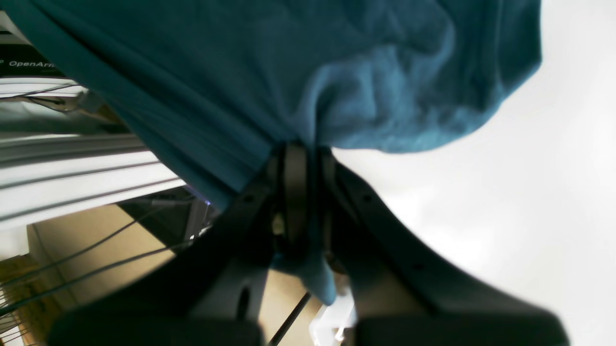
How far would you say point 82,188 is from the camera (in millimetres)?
267

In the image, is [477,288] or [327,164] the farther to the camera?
[327,164]

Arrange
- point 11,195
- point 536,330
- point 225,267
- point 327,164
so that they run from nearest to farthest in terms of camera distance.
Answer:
point 536,330
point 225,267
point 327,164
point 11,195

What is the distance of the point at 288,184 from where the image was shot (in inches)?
3.68

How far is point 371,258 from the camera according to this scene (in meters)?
0.07

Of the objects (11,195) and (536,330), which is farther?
(11,195)

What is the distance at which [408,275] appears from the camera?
5.5cm

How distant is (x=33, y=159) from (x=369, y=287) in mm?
314

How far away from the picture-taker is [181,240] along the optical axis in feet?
2.14

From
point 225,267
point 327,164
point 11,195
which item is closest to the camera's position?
point 225,267

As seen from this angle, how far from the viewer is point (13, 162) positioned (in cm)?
22.5

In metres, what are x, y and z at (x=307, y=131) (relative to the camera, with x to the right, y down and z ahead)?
(-0.001, -0.019, 0.118)

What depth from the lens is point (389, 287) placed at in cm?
6.2

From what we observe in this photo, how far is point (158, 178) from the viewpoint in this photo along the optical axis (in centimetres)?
34.0

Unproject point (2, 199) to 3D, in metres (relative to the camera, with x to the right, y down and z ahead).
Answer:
(-0.257, 0.022, 0.217)

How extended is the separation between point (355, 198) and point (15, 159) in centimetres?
31.0

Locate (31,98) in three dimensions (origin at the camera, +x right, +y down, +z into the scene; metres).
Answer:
(-0.904, -0.246, 0.843)

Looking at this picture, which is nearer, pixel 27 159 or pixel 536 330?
pixel 536 330

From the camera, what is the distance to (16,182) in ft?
0.73

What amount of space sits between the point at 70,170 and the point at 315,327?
829mm

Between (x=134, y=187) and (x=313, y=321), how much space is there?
30.02 inches
